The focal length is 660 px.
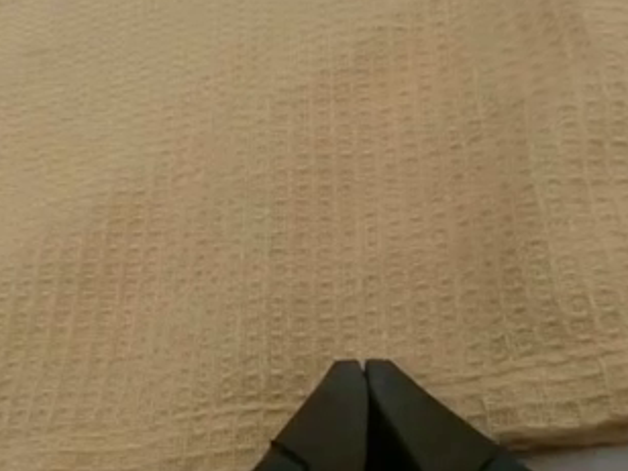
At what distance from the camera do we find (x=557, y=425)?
0.105m

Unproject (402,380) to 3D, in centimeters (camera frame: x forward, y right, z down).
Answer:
(9.6, 1.3, 2.1)

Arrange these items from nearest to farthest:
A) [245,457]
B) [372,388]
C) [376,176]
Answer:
[372,388] → [245,457] → [376,176]

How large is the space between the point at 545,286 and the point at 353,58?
7.2 cm

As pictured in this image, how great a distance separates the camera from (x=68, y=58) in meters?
0.181

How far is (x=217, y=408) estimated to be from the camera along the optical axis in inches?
4.79

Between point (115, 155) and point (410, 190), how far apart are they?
0.238 ft

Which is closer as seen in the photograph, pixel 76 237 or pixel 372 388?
pixel 372 388

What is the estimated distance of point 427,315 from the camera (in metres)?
0.122

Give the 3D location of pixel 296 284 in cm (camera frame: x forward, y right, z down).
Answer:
(13.1, -0.4, 1.0)

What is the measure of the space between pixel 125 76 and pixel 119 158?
26mm

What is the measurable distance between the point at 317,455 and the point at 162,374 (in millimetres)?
66

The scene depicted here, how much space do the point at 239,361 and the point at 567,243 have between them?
0.213 ft

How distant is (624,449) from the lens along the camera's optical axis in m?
0.105

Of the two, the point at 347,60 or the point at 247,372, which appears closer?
the point at 247,372

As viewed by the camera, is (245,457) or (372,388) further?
(245,457)

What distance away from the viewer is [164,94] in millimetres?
167

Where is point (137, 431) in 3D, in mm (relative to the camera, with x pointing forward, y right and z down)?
(124, -34, 38)

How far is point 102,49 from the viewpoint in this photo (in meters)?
0.179

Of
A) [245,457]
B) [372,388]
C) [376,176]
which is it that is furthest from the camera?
[376,176]

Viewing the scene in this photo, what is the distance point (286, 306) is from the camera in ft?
0.424

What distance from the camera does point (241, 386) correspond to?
0.123 meters

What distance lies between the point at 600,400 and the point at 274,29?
11.4 centimetres
